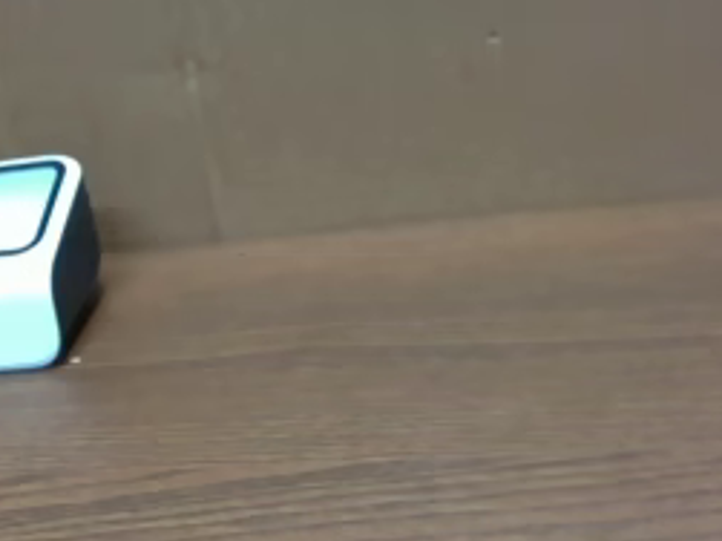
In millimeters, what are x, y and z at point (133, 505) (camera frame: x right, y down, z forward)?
(-100, 103, 399)

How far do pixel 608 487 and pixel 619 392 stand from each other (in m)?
0.068

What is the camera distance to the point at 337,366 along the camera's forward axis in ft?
1.592

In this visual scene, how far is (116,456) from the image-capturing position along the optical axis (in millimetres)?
434

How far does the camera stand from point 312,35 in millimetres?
589

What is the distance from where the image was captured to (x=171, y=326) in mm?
547

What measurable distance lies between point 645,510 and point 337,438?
13.4 cm

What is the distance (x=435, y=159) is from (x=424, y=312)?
5.24 inches

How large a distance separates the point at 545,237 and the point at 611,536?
26.4cm

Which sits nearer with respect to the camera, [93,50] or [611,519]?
[611,519]

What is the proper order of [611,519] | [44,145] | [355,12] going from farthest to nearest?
[44,145] → [355,12] → [611,519]

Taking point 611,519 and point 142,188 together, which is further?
point 142,188

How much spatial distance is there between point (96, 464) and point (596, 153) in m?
0.364

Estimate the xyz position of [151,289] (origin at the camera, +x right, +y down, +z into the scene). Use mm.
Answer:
(-138, 12, 597)

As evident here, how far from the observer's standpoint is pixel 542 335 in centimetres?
48.9

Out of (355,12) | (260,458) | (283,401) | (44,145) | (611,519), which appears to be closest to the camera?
(611,519)

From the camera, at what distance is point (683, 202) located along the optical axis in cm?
61.2

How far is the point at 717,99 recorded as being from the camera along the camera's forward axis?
23.16 inches

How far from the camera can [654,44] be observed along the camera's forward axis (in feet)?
1.895

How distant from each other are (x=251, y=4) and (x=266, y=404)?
0.871 feet

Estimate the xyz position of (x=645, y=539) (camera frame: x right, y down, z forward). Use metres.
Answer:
(0.102, 0.098, 0.353)

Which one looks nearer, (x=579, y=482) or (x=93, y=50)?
(x=579, y=482)

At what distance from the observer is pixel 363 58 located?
1.946 feet
